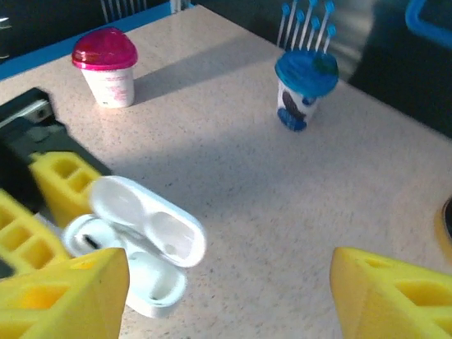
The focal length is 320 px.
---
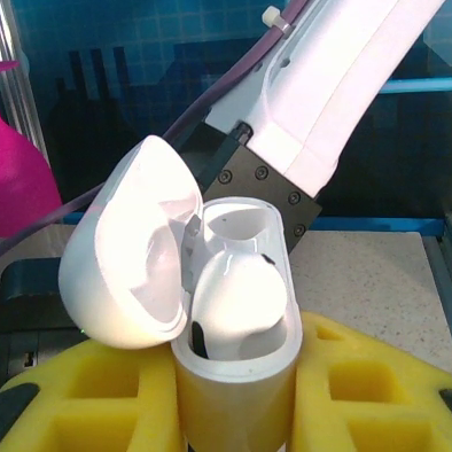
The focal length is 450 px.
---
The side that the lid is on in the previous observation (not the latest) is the left.
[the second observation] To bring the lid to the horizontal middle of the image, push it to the right.
